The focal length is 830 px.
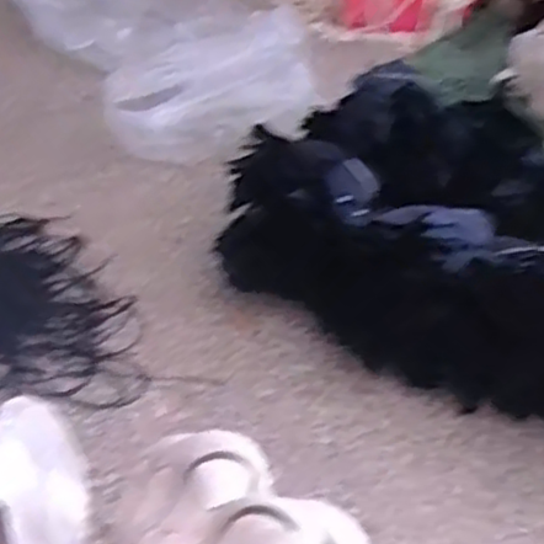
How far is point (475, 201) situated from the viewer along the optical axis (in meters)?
1.29

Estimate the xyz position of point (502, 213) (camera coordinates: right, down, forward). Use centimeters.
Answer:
(34.9, -8.9, 127.4)

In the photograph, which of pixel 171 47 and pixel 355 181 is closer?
pixel 355 181

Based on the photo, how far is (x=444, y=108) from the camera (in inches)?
51.16

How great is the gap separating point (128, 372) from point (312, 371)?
0.26 meters

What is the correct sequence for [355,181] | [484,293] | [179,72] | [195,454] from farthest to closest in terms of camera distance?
1. [179,72]
2. [355,181]
3. [484,293]
4. [195,454]

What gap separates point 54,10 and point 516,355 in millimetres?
1153

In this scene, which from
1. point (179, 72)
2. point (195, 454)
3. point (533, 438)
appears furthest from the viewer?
point (179, 72)

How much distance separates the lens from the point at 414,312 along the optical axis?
3.730 feet

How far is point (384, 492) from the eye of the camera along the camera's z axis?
1.08 metres

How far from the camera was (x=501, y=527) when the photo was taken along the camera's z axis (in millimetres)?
1056

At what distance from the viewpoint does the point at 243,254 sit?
1.26m

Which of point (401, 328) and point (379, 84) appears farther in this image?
point (379, 84)

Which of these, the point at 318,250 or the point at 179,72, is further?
the point at 179,72

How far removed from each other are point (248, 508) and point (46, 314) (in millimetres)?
758

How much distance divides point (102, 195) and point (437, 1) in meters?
0.85

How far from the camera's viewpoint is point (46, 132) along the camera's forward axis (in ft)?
4.85

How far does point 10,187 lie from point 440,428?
80.5cm

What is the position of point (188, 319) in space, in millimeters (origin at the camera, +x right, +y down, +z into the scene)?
(-125, 71, 1241)

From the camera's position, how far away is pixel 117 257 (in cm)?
131.5

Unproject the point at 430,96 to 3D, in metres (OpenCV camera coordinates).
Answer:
(0.245, -0.273, 1.296)

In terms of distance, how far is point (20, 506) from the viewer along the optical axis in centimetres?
53.9

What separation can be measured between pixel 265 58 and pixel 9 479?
1.15m
